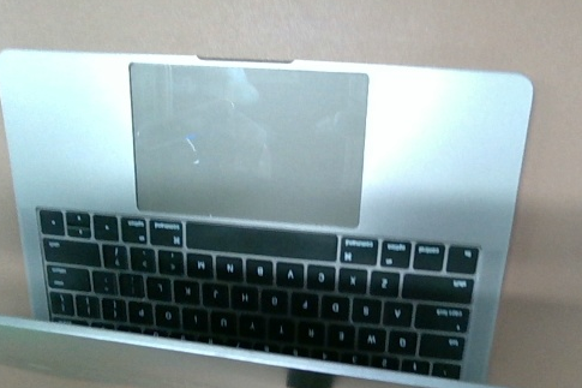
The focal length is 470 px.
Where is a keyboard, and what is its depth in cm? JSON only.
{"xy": [367, 302], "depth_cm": 27.9}
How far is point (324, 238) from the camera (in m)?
0.272
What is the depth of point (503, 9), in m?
0.235
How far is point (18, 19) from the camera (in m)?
0.267
